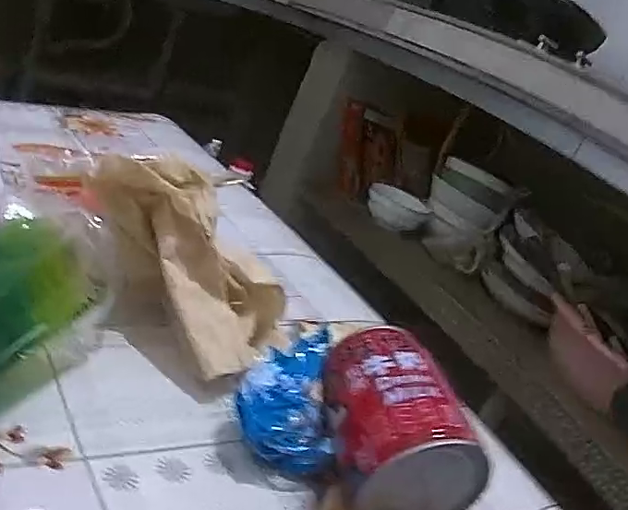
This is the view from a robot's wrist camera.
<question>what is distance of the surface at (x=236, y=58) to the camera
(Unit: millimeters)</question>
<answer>About 1537 mm.</answer>
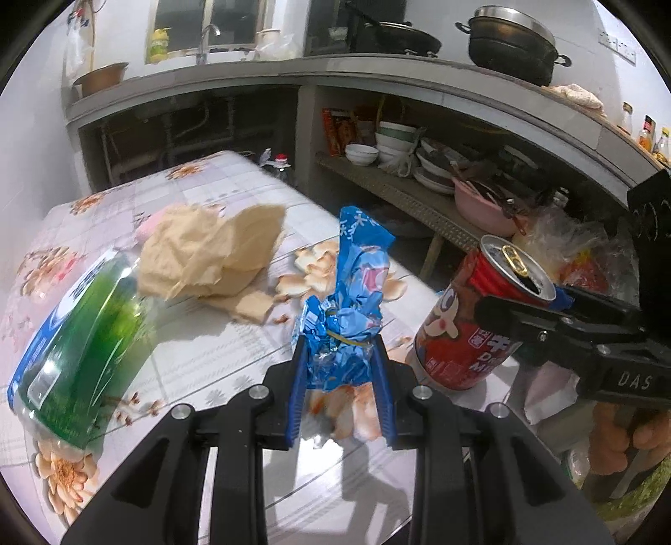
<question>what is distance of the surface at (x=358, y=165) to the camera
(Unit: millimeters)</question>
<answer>About 875 mm.</answer>
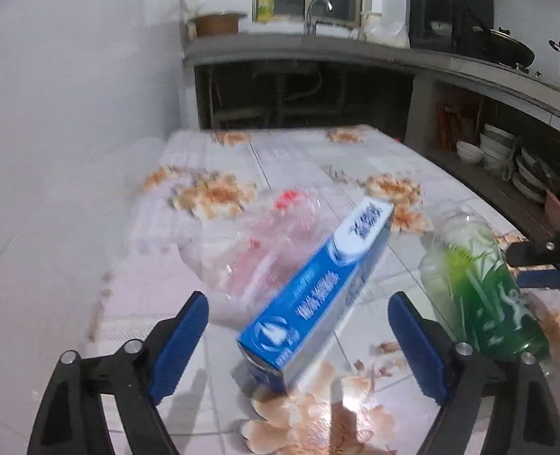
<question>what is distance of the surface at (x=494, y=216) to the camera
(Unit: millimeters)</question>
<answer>About 304 mm.</answer>
